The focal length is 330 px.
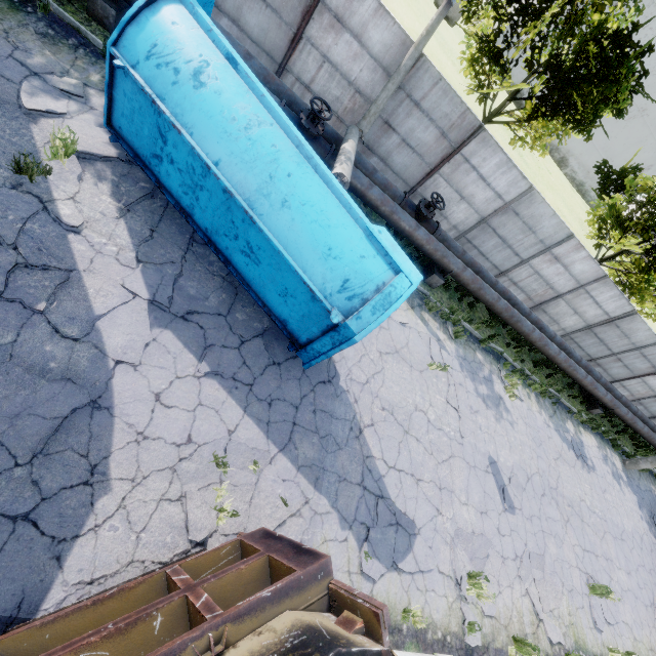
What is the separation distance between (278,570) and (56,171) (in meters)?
6.80

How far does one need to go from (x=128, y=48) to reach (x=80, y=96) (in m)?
2.50

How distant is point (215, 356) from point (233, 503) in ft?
7.80

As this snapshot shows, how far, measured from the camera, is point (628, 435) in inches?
730

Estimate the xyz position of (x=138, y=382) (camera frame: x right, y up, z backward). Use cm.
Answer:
(-284, -82, -493)

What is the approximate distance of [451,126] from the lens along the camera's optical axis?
34.2 ft

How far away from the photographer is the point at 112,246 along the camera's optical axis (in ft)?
18.1

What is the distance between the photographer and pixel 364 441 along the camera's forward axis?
7094mm

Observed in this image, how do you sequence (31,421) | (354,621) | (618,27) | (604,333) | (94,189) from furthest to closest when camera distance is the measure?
(604,333), (618,27), (94,189), (31,421), (354,621)

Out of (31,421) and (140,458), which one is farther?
(140,458)

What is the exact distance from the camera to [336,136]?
9.40 meters

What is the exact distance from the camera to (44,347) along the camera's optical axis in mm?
4414

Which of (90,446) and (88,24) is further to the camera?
(88,24)

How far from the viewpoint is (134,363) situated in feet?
16.4

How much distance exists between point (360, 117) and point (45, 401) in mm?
11133

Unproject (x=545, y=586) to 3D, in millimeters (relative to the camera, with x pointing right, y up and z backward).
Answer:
(5868, -6972, -8836)

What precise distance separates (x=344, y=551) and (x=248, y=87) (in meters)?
7.84

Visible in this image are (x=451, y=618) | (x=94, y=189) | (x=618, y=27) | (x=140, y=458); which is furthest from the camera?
(x=618, y=27)

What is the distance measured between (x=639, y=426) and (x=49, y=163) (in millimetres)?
25108

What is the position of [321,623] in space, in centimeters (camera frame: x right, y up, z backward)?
(-6, -251, -278)

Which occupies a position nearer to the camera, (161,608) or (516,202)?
(161,608)

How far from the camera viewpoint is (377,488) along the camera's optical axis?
22.3ft

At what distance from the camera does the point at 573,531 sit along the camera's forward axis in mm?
10922
